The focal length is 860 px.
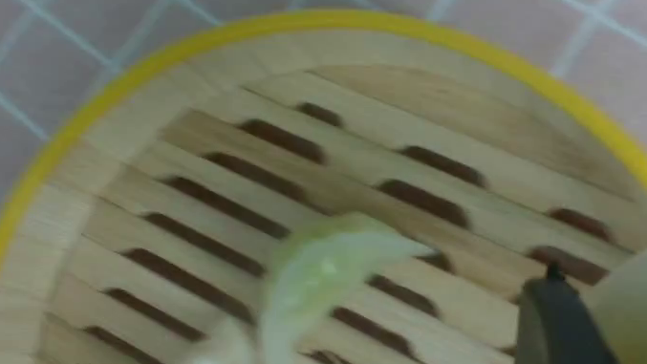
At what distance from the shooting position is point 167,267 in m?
0.288

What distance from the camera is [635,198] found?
0.787 ft

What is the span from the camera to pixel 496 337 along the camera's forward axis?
256mm

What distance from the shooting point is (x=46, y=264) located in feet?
0.918

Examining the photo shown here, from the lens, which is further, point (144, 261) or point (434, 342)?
point (144, 261)

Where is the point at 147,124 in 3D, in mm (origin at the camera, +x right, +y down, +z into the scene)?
(-56, -18, 274)

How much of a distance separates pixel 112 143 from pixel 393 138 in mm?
90

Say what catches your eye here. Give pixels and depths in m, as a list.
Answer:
- steamer [57,157]: 0.266 m

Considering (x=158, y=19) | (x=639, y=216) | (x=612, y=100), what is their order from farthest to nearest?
(x=158, y=19) → (x=612, y=100) → (x=639, y=216)

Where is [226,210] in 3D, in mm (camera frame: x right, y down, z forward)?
(-33, 10, 290)

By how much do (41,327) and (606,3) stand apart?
22.0 cm

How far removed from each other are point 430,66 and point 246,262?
0.087m

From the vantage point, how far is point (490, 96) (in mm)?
263

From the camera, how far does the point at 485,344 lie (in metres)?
0.255

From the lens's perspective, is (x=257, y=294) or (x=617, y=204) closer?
(x=617, y=204)

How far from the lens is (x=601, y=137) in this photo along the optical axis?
9.37 inches

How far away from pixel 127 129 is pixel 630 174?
14.9cm

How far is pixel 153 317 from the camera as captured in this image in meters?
0.287
